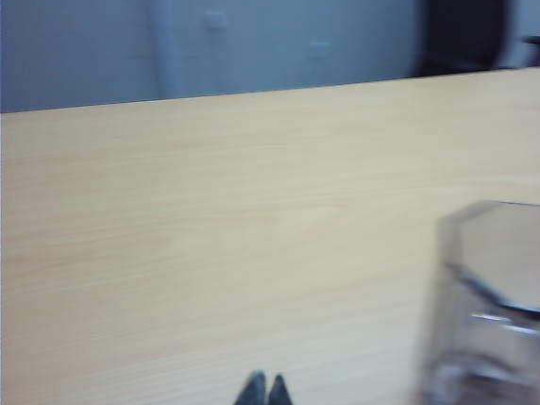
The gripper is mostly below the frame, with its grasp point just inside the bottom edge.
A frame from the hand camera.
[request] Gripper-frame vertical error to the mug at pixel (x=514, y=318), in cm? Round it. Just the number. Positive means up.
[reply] -3
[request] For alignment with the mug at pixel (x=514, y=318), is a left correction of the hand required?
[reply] No
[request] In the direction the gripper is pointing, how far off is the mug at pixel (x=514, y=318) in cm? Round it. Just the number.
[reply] 6
